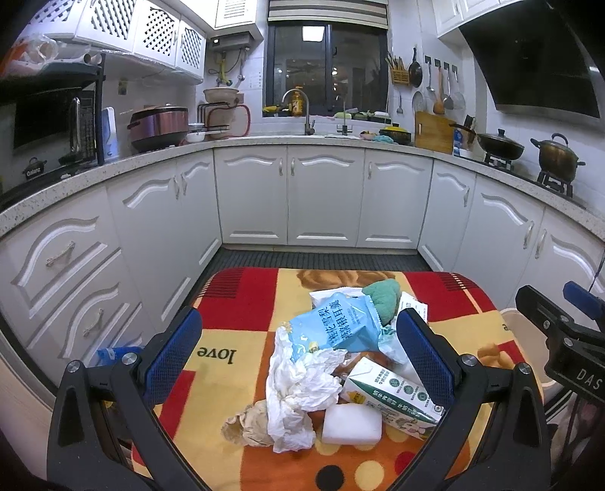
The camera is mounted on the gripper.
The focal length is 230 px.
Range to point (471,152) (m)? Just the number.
1.201

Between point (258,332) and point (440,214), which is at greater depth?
point (440,214)

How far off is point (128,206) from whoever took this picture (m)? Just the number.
0.601

